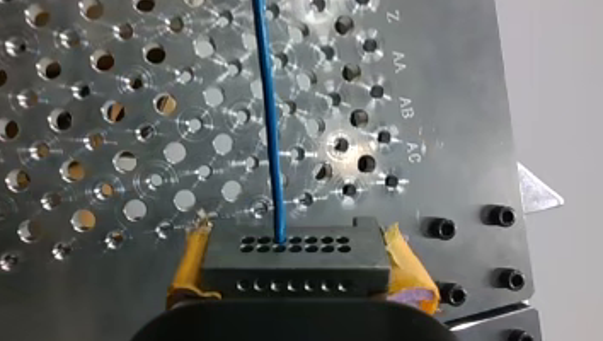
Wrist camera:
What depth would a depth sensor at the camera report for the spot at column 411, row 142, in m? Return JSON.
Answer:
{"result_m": 0.230}
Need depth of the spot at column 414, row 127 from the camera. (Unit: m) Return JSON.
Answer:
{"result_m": 0.230}
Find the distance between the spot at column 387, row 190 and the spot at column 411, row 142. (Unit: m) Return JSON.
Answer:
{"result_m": 0.024}
